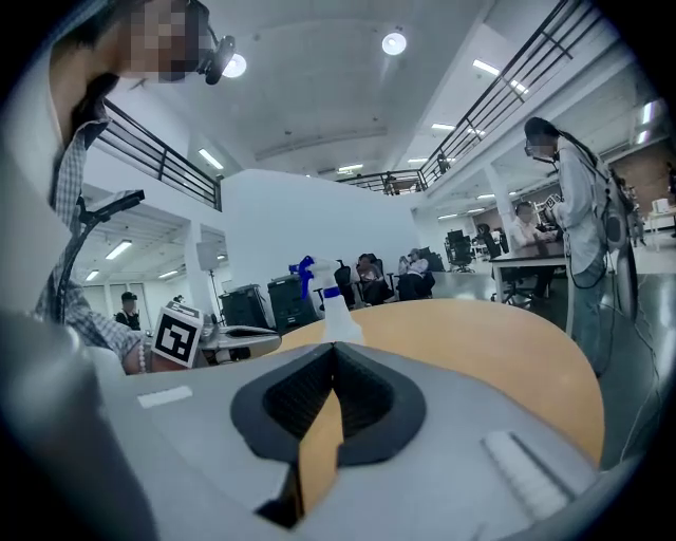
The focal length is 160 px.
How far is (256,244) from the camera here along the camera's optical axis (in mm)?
2516

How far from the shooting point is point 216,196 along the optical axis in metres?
2.517

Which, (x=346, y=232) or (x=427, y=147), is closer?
(x=346, y=232)

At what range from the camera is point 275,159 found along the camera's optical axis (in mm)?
4457

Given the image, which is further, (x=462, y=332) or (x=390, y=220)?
(x=390, y=220)

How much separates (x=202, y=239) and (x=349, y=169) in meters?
5.434

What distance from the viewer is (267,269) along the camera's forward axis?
251.0 cm

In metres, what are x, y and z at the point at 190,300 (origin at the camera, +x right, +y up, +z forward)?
(-2.004, -0.448, 1.686)

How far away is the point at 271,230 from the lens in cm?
254.0

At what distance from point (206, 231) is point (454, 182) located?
495.0cm

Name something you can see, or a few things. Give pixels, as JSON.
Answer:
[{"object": "bottle", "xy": [335, 319]}]

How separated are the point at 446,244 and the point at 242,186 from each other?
574.7cm

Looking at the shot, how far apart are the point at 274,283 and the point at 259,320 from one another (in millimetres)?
589

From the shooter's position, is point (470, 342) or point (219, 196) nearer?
point (470, 342)

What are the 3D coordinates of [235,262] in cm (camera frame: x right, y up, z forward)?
(-178.7, 8.9, 248.3)

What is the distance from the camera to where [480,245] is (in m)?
4.221

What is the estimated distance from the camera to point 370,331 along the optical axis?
0.536 metres

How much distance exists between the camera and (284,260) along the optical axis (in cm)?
253.5
